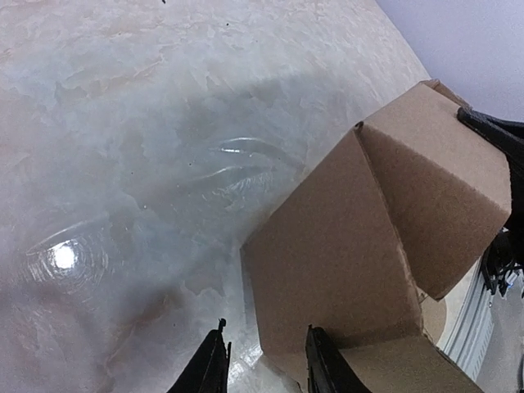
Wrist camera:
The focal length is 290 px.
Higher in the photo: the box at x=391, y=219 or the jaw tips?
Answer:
In the photo, the box at x=391, y=219 appears higher than the jaw tips.
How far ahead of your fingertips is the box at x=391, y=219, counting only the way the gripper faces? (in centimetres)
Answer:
It's 0.6 cm.
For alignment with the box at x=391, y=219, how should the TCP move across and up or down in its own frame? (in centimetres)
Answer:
Move the gripper 3.7 cm to the right and 4.6 cm up.
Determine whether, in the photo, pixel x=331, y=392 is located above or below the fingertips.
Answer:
In the photo, pixel x=331, y=392 is below the fingertips.
